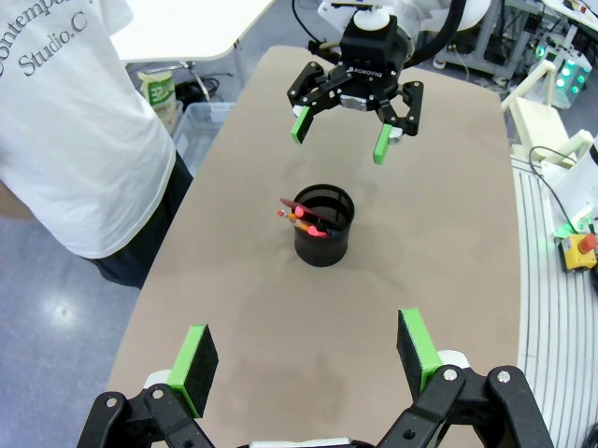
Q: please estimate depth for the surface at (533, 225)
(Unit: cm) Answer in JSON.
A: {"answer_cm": 68.2}
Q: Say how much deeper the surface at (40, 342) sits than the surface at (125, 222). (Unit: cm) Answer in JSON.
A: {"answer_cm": 71.8}
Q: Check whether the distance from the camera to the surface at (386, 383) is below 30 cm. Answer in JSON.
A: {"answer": false}
